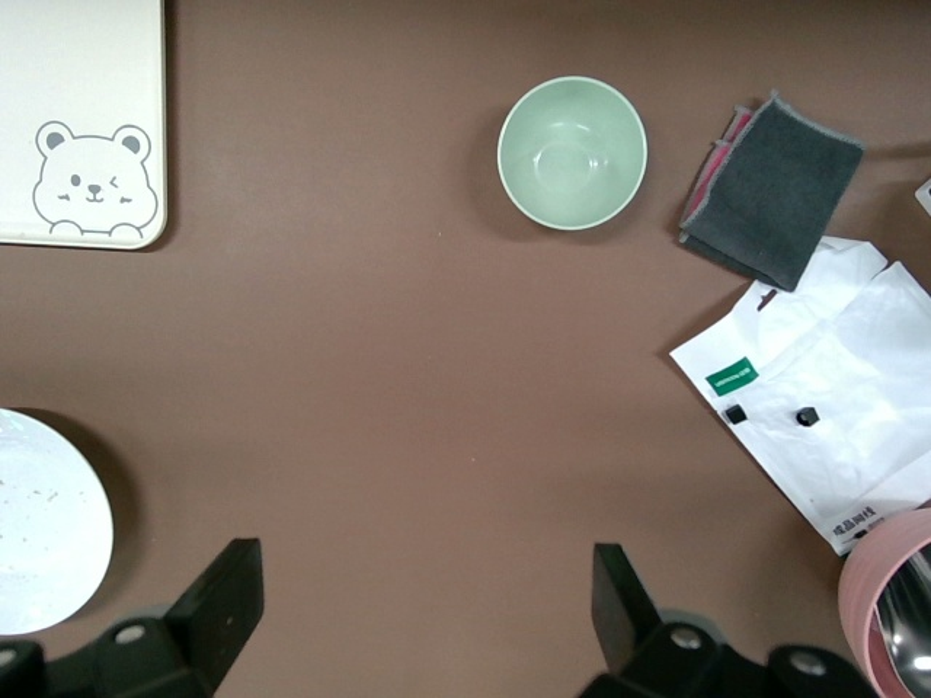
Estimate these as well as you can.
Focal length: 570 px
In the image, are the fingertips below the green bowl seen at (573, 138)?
yes
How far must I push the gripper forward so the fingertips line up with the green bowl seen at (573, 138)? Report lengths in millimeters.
351
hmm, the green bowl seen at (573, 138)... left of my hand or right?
right
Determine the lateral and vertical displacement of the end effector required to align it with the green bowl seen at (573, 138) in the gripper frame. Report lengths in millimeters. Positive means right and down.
[105, -206]
